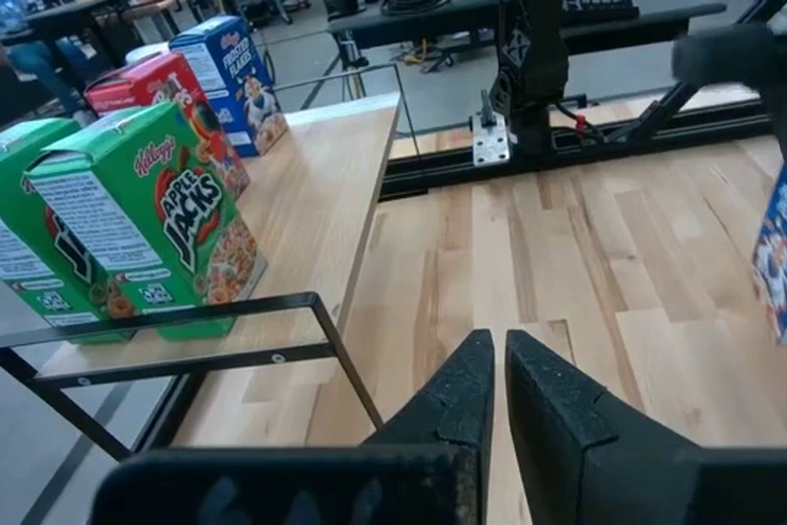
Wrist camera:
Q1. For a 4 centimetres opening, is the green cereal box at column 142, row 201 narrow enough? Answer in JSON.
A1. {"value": false}

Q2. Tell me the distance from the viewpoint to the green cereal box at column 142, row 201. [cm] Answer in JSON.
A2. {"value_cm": 23.3}

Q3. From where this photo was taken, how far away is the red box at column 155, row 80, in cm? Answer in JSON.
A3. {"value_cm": 34.7}

